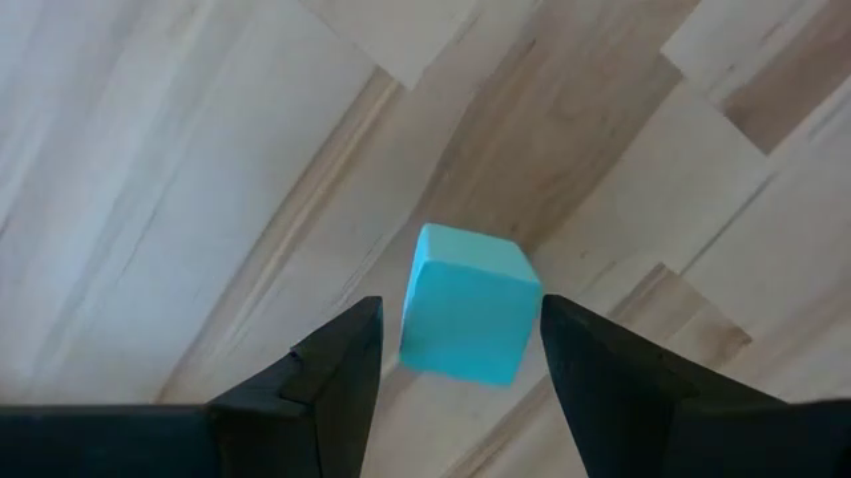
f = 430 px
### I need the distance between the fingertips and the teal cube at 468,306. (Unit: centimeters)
Distance is 1.2 cm.

